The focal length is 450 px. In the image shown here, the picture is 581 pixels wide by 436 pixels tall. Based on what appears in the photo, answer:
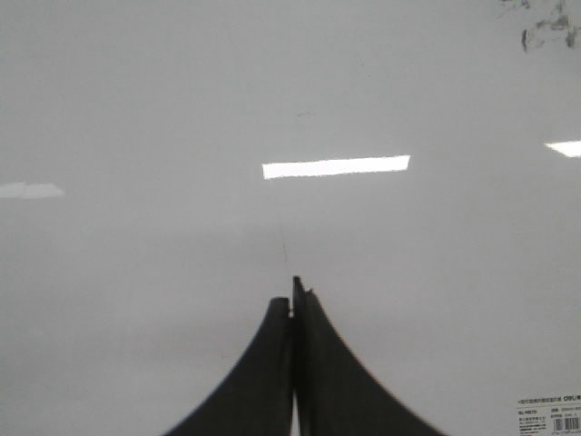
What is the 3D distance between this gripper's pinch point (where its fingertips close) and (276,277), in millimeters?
208

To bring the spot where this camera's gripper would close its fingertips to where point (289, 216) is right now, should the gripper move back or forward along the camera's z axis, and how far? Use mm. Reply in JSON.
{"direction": "forward", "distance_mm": 206}

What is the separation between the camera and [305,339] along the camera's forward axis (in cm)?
9.0

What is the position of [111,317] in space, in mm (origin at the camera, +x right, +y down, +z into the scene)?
(-129, 80, 329)

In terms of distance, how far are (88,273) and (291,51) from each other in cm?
21.8

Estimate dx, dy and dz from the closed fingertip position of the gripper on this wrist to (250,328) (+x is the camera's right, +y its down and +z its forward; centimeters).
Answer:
(-3.0, 5.6, 20.9)

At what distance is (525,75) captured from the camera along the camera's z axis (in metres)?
0.31

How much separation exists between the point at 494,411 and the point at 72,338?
30.9 centimetres

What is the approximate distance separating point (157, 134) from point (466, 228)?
0.757 ft

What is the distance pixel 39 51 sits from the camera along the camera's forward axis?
0.33 m

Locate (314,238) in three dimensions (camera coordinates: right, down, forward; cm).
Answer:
(1.9, 2.2, 32.2)

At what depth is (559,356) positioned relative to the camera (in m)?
0.32

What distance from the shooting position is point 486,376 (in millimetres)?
321

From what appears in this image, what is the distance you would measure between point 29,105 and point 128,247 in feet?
0.41

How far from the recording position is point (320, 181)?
0.32 m

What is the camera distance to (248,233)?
0.32 m

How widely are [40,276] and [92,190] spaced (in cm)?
7.4

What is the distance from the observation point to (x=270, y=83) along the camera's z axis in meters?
0.32

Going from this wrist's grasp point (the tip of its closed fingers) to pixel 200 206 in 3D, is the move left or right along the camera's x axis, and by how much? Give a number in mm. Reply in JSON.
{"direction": "left", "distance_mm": 67}

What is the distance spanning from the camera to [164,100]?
12.80 inches

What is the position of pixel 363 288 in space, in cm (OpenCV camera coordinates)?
(5.5, 5.8, 32.2)

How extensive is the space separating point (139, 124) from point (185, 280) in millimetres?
118
